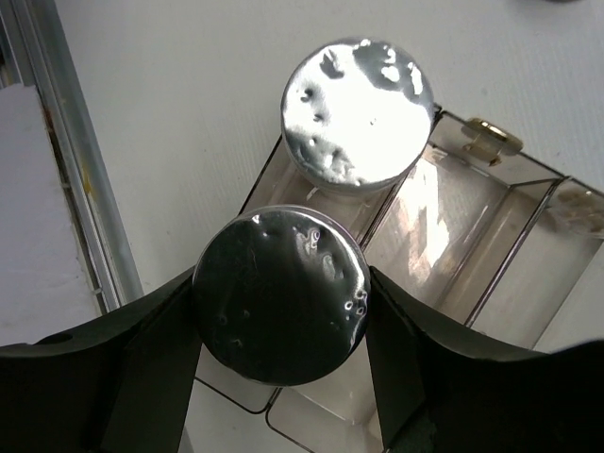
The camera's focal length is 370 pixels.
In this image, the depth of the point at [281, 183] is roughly 29 cm.
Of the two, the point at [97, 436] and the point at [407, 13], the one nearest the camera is the point at [97, 436].
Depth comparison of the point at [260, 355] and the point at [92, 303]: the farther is the point at [92, 303].
